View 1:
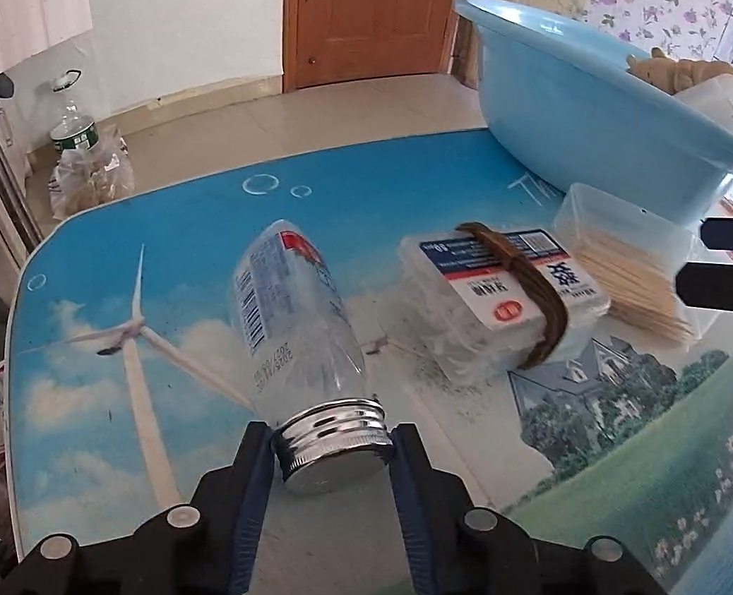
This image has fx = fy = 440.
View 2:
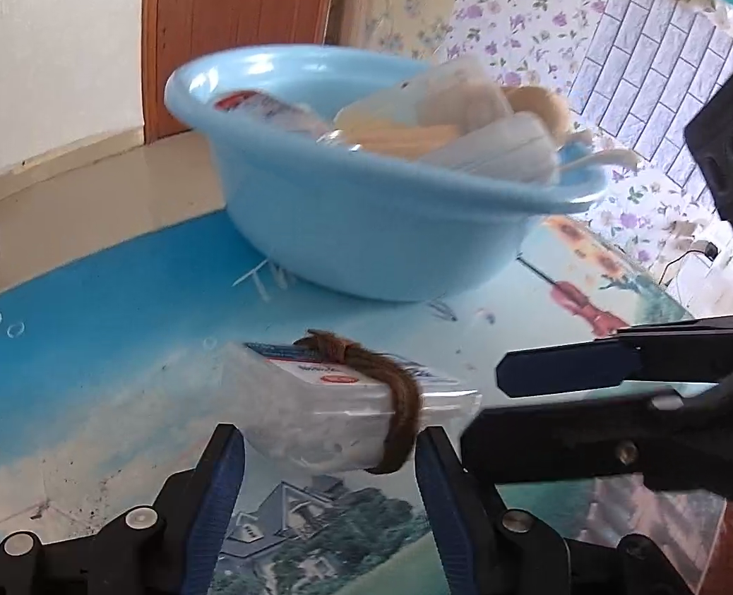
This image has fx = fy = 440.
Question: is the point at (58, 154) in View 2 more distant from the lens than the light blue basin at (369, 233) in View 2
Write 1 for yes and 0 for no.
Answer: 1

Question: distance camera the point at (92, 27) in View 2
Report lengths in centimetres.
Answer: That's 99.4 cm.

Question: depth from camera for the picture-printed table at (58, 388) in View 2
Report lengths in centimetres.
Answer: Depth: 15.3 cm.

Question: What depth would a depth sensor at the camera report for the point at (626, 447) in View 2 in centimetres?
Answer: About 7.5 cm.

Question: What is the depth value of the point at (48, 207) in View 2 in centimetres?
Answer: Its depth is about 107.0 cm.

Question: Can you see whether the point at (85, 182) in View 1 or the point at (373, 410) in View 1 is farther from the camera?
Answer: The point at (85, 182) in View 1 is deeper.

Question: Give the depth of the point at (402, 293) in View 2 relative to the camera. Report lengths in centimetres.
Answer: It's about 21.7 cm away.

